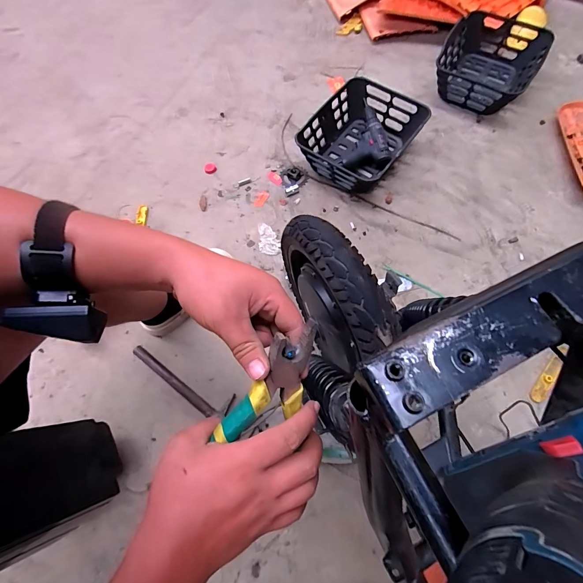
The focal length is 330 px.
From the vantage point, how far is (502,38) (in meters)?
1.198

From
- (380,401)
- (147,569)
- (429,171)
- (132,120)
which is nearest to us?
(380,401)

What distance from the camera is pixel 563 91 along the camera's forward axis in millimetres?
1158

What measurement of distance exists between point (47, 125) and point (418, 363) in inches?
59.11

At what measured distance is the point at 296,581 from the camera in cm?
66.1

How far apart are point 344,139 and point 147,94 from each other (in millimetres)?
731

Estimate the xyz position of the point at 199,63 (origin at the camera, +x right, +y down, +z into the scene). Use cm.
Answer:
(-35.2, -86.7, 125.0)

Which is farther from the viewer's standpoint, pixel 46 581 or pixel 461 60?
pixel 461 60

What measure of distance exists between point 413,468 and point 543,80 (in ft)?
5.112

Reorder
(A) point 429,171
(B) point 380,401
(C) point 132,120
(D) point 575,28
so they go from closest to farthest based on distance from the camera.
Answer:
(B) point 380,401 → (A) point 429,171 → (C) point 132,120 → (D) point 575,28

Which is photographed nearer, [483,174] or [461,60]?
[483,174]

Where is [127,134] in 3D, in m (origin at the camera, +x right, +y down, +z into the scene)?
(-0.563, -0.538, 1.124)

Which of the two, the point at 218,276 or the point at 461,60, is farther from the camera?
the point at 461,60

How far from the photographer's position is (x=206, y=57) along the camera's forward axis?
1280 millimetres

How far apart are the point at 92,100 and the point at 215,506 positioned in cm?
140.9

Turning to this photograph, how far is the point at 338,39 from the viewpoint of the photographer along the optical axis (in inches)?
52.34

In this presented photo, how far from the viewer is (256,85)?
3.993 ft

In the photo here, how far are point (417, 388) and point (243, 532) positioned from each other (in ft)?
0.630

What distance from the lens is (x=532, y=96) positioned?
3.753 feet

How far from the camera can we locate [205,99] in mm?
1173

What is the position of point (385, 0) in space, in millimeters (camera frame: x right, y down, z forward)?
(372, -1151, 1299)

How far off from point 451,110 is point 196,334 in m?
1.135

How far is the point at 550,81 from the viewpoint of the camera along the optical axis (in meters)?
1.168
